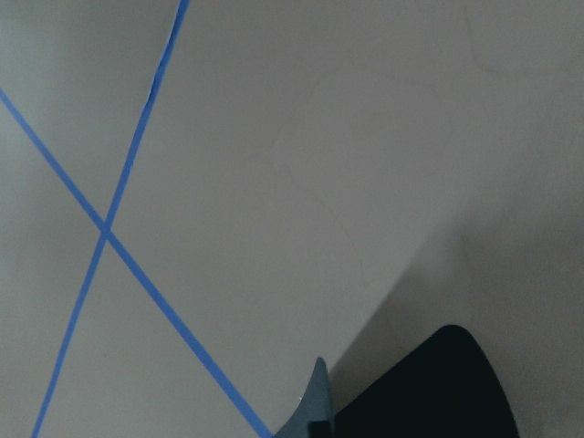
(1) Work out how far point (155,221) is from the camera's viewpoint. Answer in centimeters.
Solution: Roughly 31.9 cm.
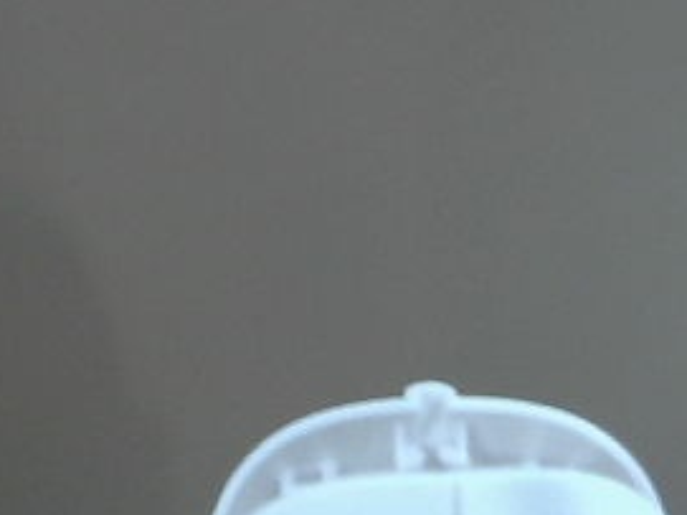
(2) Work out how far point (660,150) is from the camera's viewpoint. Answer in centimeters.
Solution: Roughly 25.7 cm.
